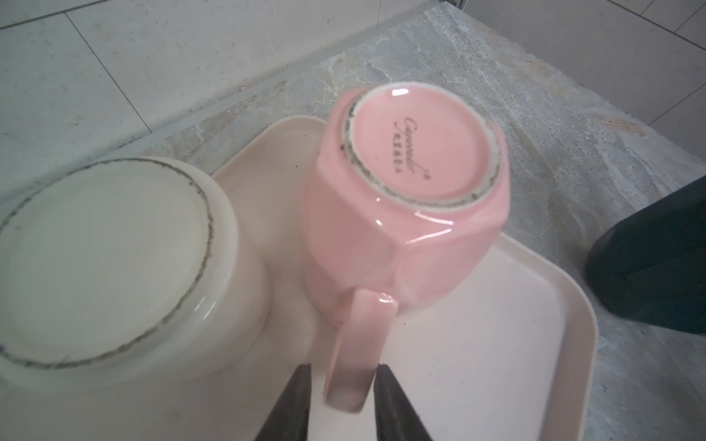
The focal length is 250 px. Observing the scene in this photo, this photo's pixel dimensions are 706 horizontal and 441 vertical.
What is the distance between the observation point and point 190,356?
0.273 feet

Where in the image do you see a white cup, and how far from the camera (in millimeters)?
(103, 266), 78 millimeters

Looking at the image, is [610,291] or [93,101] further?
[93,101]

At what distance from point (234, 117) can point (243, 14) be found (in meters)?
0.085

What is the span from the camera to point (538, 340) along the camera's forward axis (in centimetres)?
16.0

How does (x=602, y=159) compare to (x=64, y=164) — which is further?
(x=602, y=159)

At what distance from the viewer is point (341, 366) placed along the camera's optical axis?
3.50 inches

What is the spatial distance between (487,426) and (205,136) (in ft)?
0.918

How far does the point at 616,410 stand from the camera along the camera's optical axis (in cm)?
14.9

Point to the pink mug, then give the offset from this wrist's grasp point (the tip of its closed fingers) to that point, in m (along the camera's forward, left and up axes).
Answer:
(412, 160), offset (-0.016, -0.022, 0.072)

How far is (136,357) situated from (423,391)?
138mm

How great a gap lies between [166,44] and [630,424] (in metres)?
0.405

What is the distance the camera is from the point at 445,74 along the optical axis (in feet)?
0.915

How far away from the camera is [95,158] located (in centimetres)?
20.7

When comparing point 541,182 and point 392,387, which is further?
point 541,182

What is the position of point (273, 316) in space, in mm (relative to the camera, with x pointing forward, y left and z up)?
(151, 43, -49)

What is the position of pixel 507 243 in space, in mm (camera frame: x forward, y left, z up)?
(180, -121, -8)

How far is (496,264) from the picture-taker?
18.0cm

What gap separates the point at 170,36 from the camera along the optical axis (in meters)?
0.198
